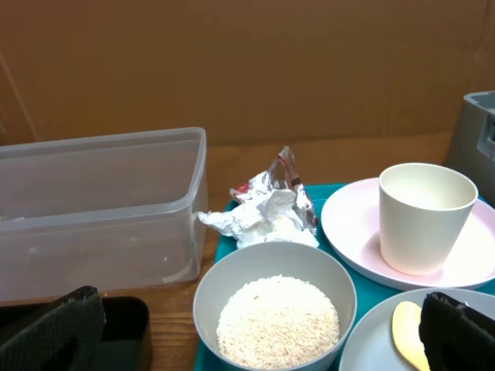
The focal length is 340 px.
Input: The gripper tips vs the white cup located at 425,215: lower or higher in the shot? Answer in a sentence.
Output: The gripper tips are lower in the shot.
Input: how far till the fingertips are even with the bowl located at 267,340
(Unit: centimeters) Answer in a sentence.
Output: Only counting the approach direction, the bowl located at 267,340 is forward of the fingertip plane by 10.6cm.
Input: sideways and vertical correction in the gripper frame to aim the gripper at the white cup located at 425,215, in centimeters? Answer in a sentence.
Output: To line the gripper up with the white cup located at 425,215 in its own frame, it should move 12.6cm right and 6.2cm down.
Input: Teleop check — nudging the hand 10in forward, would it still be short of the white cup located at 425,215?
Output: no
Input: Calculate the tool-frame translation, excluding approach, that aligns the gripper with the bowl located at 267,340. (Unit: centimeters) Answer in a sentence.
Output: In the tool frame, pointing the fingers straight at the bowl located at 267,340 calls for a shift of 0.4cm right and 14.6cm down.
